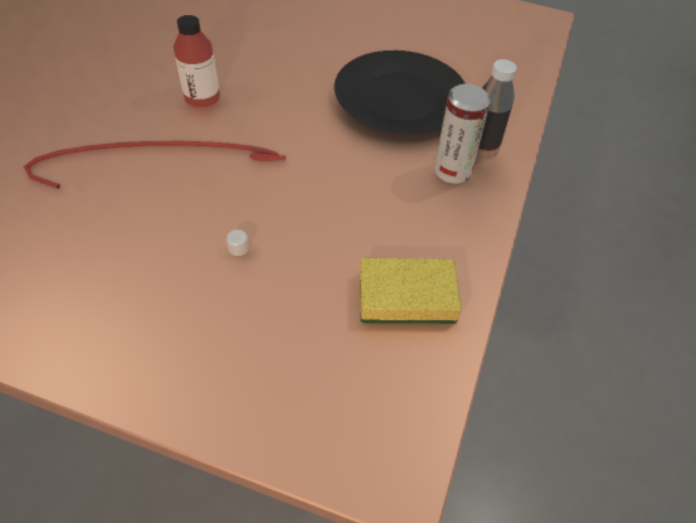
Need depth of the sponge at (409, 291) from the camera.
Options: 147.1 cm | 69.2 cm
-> 69.2 cm
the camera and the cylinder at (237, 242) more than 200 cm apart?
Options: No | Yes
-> No
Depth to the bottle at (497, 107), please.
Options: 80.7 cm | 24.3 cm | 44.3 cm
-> 80.7 cm
